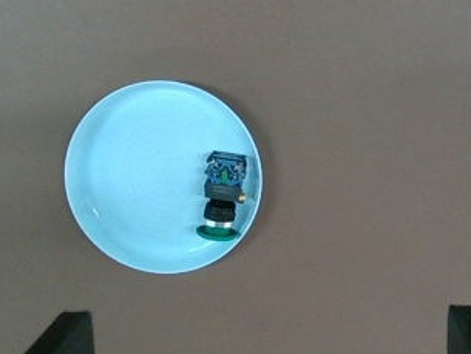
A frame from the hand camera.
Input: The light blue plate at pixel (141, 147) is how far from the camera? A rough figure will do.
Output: Roughly 57cm from the viewpoint.
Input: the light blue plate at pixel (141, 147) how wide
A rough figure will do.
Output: Maybe 18cm.
